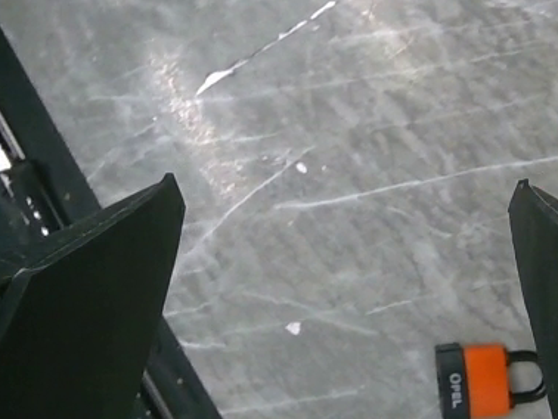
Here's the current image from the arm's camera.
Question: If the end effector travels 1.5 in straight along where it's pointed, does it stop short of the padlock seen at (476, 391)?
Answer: No

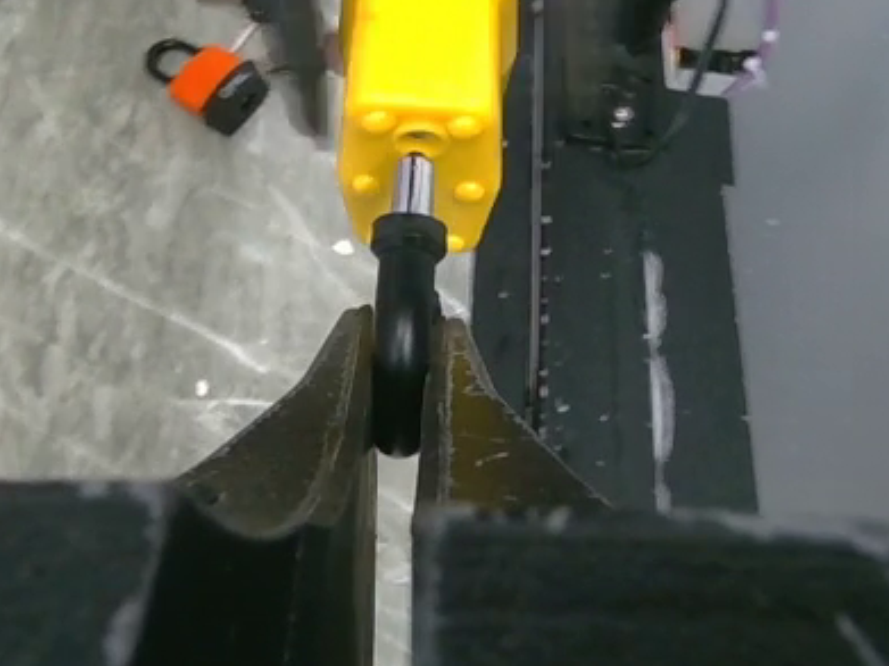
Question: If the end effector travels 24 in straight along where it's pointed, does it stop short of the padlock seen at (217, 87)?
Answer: No

